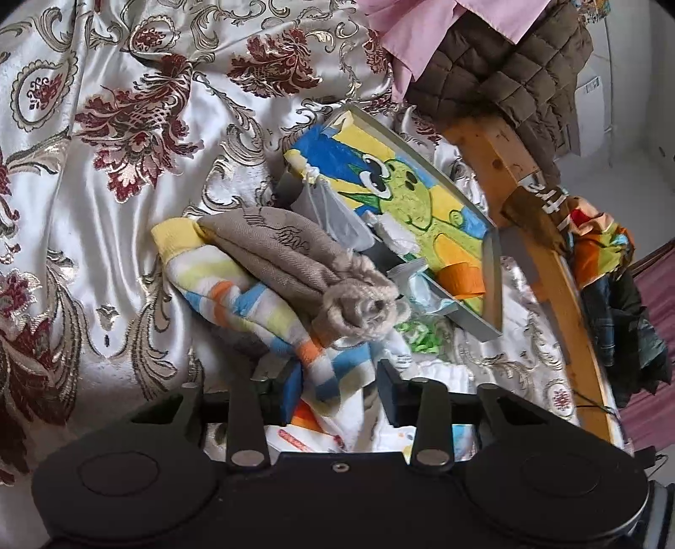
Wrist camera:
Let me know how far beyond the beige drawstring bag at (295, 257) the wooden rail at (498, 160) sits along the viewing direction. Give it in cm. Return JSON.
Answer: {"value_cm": 48.2}
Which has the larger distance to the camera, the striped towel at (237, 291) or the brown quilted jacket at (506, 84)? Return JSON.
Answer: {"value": "brown quilted jacket"}
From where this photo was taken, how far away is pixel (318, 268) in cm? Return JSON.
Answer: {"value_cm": 16.4}
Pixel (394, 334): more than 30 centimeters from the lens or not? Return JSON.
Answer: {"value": false}
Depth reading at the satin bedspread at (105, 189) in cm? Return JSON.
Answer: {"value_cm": 15.5}
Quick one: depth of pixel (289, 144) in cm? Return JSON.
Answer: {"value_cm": 37.6}
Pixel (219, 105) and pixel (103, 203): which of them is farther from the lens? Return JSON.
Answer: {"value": "pixel (219, 105)"}
